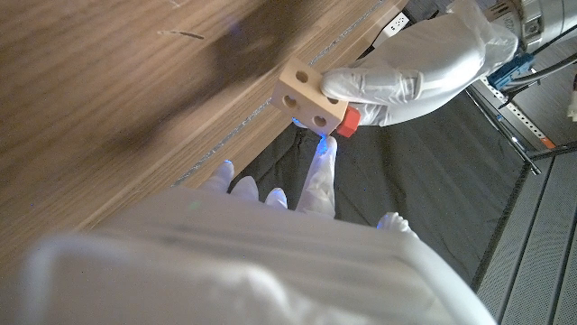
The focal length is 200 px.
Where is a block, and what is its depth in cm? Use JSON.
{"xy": [307, 96], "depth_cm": 15.6}
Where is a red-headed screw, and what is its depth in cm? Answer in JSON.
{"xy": [348, 124], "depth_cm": 16.8}
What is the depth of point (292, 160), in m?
0.617
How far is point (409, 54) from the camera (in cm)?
17.2
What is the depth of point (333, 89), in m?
0.152
